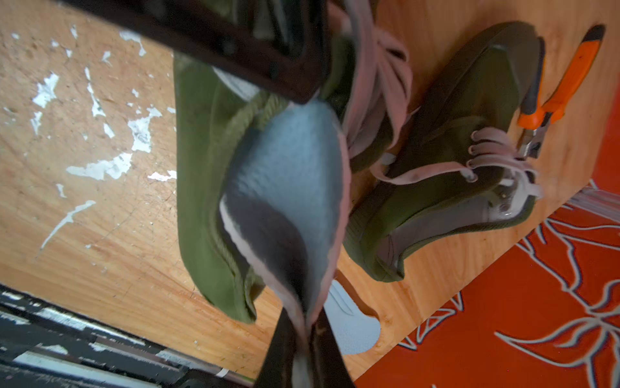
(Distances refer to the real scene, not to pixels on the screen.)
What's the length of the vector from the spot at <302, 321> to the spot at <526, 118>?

roughly 0.375 m

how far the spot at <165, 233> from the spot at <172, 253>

roughly 0.021 m

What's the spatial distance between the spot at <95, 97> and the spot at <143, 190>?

roughly 0.063 m

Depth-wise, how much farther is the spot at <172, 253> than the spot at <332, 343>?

roughly 0.126 m

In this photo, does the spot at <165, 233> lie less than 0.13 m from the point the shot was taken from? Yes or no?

no

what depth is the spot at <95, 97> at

roughly 0.136 m

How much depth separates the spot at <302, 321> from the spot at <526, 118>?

roughly 0.203 m

